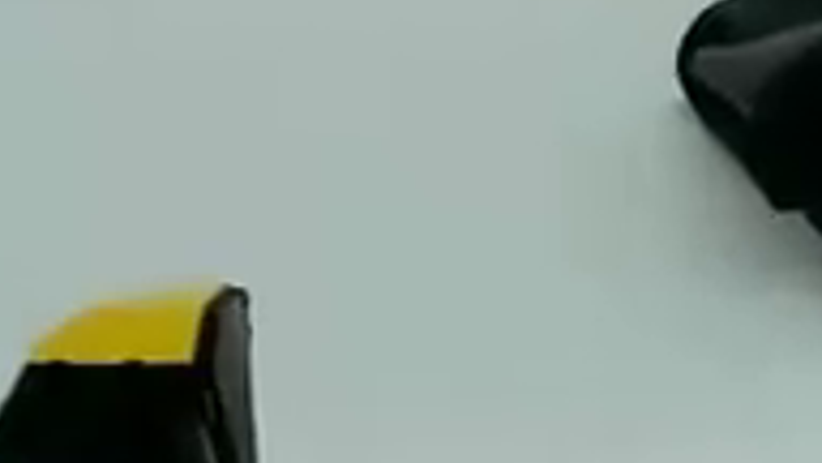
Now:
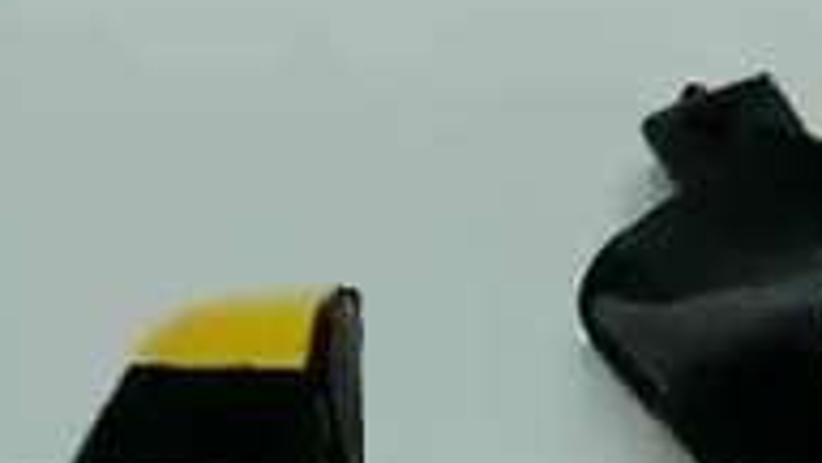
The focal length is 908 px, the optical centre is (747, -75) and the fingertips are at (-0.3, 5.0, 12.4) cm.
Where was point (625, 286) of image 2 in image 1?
[718, 39]
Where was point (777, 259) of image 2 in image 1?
out of view
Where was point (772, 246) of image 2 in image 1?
out of view
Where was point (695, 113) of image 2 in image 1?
out of view
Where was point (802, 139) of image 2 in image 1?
out of view
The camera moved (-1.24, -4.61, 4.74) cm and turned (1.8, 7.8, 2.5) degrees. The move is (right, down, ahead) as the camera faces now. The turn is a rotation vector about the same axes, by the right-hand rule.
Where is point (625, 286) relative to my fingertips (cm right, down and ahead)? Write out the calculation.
Match in image 1: (718, 39)
Lens distortion: too large to triangulate
Depth ≈ 21.2 cm
Right of the camera ≈ -3.0 cm
Down from the camera ≈ 9.0 cm
Offset = (right, down, depth) − fingertips = (-3.0, 9.0, 21.2) − (-0.3, 5.0, 12.4) = (-2.7, 4.0, 8.8) cm
Would closing now pinch that exact spot? no
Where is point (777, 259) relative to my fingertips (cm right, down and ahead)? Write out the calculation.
Match in image 1: out of view, so can't triangulate
Depth ≈ 20.2 cm
Right of the camera ≈ 0.7 cm
Down from the camera ≈ 7.8 cm
Offset = (right, down, depth) − fingertips = (0.7, 7.8, 20.2) − (-0.3, 5.0, 12.4) = (1.0, 2.8, 7.8) cm
Would closing now pinch that exact spot? no
